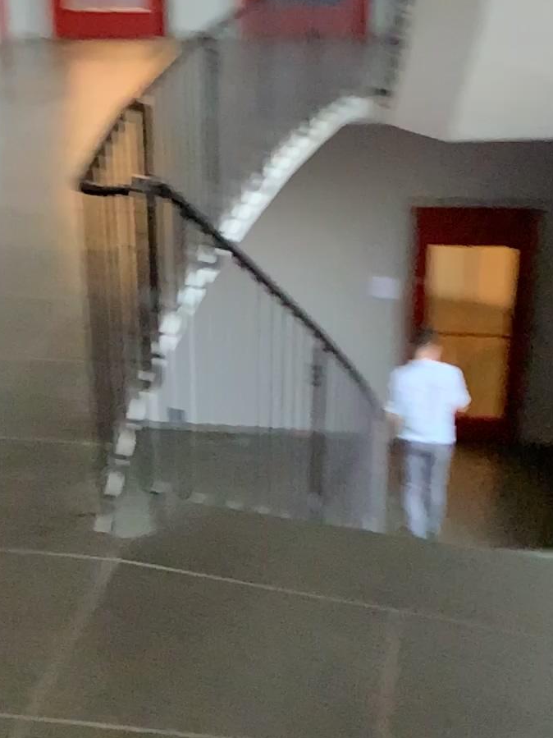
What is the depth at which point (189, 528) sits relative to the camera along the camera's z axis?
3370 millimetres

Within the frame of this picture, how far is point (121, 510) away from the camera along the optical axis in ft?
11.5

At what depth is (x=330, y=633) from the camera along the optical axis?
116 inches

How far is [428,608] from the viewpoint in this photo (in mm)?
3047

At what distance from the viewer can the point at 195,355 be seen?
4.64 m

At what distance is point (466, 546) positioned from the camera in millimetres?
3382

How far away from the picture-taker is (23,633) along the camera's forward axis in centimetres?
291

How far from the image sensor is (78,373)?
4350 millimetres
